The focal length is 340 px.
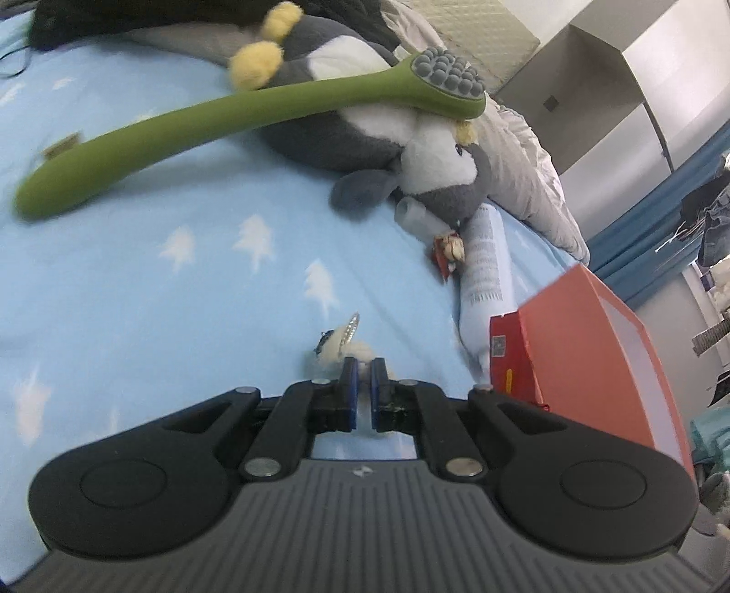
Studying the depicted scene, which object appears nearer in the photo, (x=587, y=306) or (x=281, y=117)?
(x=281, y=117)

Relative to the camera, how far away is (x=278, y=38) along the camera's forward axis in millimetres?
267

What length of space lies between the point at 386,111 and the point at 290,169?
10.5cm

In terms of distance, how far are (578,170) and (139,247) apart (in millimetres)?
2065

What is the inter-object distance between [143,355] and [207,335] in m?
0.039

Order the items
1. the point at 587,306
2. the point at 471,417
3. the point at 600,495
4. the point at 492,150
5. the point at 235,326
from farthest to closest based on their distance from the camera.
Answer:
the point at 492,150
the point at 587,306
the point at 235,326
the point at 471,417
the point at 600,495

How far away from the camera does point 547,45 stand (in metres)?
1.369

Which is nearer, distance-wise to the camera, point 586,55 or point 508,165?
point 508,165

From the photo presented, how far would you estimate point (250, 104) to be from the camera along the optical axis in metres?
0.203

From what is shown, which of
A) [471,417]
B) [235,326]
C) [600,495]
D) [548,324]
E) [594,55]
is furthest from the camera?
[594,55]

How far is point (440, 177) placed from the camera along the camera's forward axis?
1.104 feet

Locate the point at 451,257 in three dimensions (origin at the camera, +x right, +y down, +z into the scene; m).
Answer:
(0.086, -0.029, 0.334)

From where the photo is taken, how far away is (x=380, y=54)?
0.325 meters

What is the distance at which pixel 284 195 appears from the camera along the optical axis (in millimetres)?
269

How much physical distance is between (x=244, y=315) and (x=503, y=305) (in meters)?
0.220

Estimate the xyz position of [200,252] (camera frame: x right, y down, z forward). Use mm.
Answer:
(-102, -21, 196)

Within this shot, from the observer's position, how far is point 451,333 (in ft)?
0.991

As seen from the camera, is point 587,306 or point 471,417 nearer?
point 471,417

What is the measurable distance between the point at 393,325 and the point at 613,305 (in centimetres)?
31.9

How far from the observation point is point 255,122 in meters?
0.211

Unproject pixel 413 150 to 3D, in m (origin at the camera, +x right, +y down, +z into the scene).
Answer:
(0.048, -0.137, 0.324)

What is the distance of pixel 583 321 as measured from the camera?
267mm

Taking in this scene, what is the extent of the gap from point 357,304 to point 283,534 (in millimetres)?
211
